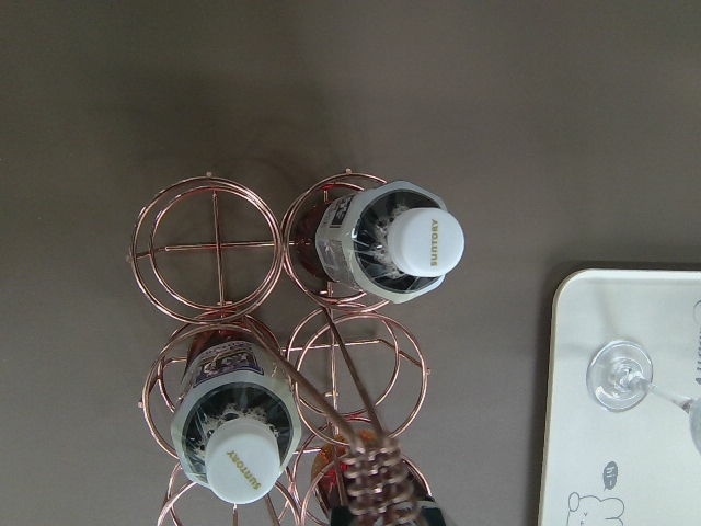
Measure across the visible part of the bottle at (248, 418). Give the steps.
Physical size ≈ 6.2 cm
Opposite edges: (179, 402), (300, 431)
Size in pixels = √((300 − 179)² + (431 − 402)²) = 124 px
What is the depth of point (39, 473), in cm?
39.9
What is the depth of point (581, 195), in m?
0.47
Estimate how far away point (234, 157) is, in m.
0.41
